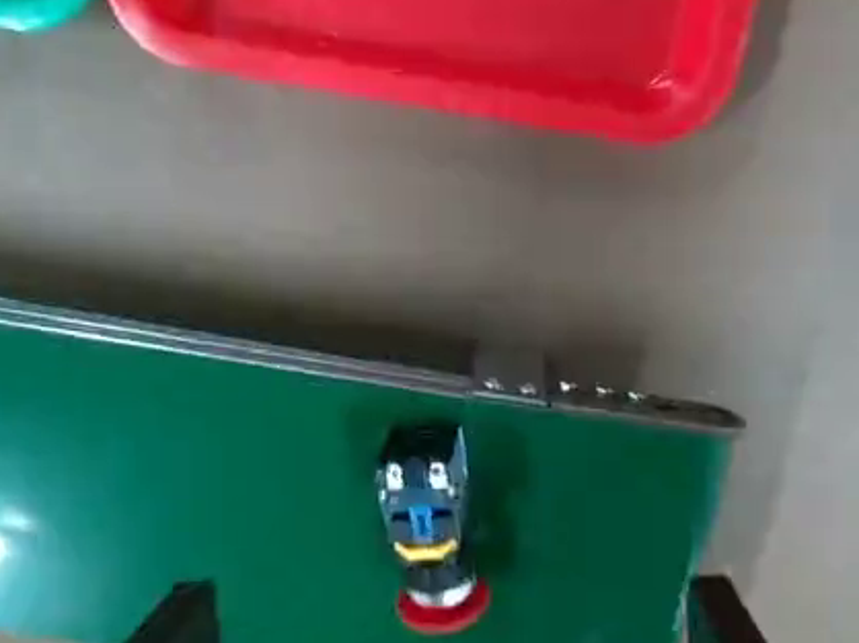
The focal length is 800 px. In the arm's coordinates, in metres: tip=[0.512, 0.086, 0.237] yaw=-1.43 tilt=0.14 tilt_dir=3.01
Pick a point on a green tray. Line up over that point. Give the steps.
Green tray: at (52, 465)
Going straight down, the gripper lands at: (505, 298)
Error right in the picture: about -0.192 m
Error up in the picture: about -0.056 m
Picture right, in the arm's axes = (cos(yaw), sin(yaw)) = (cos(-1.43), sin(-1.43)) = (0.140, -0.990)
Picture up, in the arm's axes = (-sin(yaw), cos(yaw)) = (0.990, 0.140)
Move = error right * picture right + error up * picture up = -0.192 * (0.140, -0.990) + (-0.056) * (0.990, 0.140) = (-0.082, 0.182) m
New position = tip + move = (0.512, 0.086) + (-0.082, 0.182) = (0.430, 0.268) m
Distance to move = sqrt((-0.082)^2 + 0.182^2) = 0.200 m
Already lined up (within 0.02 m)? 0.200 >= 0.02, so no
